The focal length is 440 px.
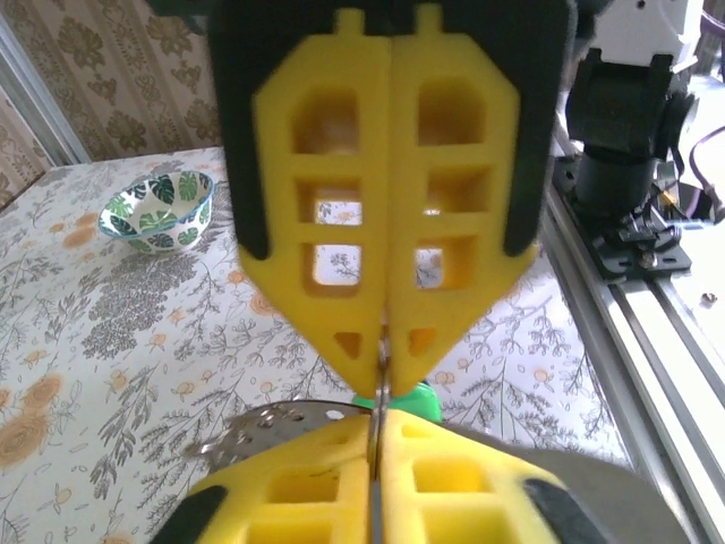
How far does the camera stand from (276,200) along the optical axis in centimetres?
6.9

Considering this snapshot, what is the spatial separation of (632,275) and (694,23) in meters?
0.18

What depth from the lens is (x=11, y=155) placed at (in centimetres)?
66.5

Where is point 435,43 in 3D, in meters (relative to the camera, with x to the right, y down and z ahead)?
(0.010, -0.032, 0.062)

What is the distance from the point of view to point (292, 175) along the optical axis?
0.223 ft

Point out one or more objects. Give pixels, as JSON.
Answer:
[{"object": "green key", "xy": [401, 402]}]

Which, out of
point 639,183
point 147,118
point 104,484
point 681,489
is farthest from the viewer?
point 147,118

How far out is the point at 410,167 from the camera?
2.67 inches

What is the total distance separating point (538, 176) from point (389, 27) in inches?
1.24

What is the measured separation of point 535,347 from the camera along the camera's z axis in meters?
0.33

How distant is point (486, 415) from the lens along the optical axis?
11.59 inches

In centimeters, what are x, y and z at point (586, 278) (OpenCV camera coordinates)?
(18.7, 0.5, 37.4)

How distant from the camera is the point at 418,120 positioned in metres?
0.07

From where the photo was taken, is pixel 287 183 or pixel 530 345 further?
pixel 530 345

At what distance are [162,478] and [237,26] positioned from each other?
31.3 cm

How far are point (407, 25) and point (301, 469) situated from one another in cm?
6.9

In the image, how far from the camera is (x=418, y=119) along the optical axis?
0.230 ft

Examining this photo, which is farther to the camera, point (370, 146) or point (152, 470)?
point (152, 470)
